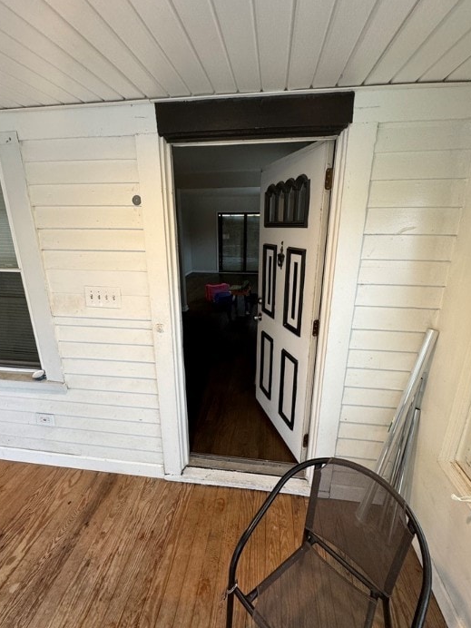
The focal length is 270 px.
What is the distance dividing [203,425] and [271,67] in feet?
7.54

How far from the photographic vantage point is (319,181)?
1402 millimetres

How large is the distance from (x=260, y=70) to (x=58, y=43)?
71cm

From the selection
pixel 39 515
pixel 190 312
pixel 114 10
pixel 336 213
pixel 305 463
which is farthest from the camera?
pixel 190 312

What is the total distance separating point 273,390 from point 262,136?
67.0 inches

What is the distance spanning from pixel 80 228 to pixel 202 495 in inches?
69.9

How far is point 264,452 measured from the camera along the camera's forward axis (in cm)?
199

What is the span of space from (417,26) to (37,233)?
6.08 feet

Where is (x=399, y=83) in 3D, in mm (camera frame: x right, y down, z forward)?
(691, -968, 1124)

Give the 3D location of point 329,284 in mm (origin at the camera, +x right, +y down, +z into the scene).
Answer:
(485, -152, 1386)

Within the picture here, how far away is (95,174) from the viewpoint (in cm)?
138

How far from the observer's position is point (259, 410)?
2444mm

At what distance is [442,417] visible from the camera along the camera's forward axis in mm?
1234

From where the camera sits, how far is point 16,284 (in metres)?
1.67

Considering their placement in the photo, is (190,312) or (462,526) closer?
(462,526)

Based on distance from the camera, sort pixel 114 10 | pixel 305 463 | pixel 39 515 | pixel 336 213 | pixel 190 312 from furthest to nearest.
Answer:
pixel 190 312 > pixel 39 515 > pixel 336 213 > pixel 305 463 > pixel 114 10

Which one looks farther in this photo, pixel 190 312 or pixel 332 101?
pixel 190 312

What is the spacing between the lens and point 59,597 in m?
1.25

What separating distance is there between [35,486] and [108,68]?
239cm

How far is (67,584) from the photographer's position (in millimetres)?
1294

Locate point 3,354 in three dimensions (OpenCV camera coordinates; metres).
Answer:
(-1.58, 0.27, 1.82)

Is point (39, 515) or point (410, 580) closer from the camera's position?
point (410, 580)

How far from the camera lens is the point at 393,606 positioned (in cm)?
124
